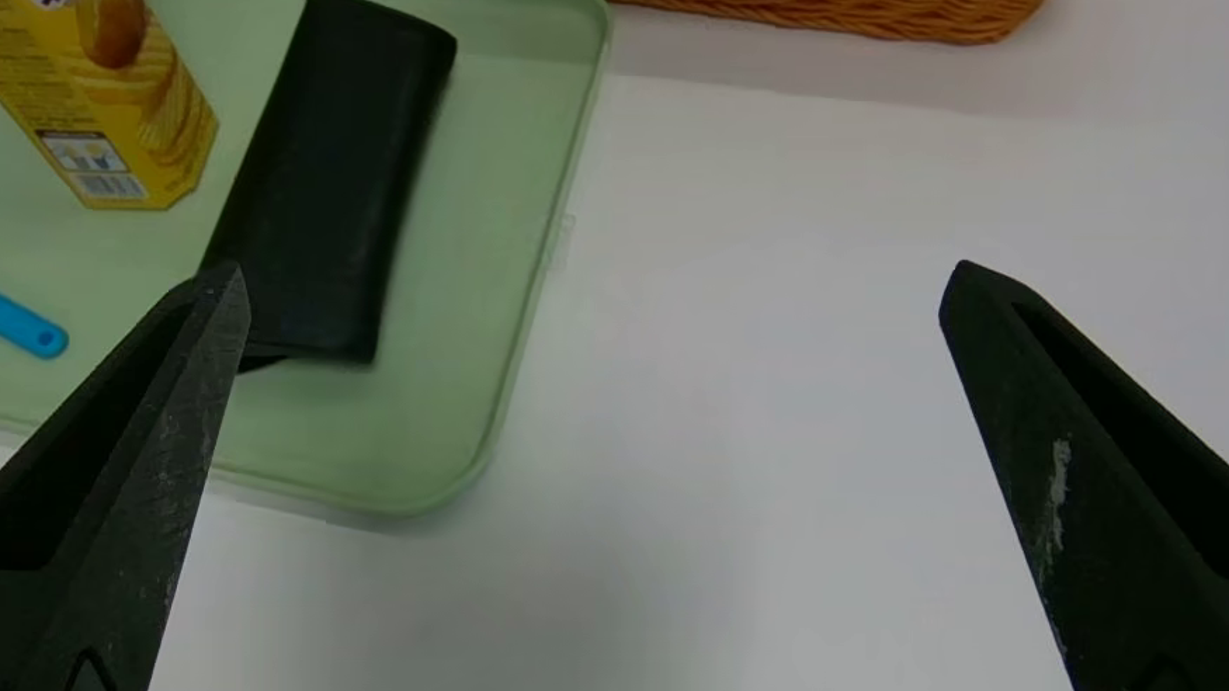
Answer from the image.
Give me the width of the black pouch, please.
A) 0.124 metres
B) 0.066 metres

B)

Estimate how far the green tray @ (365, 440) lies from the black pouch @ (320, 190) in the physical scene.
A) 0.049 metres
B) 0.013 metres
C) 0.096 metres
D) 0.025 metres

C)

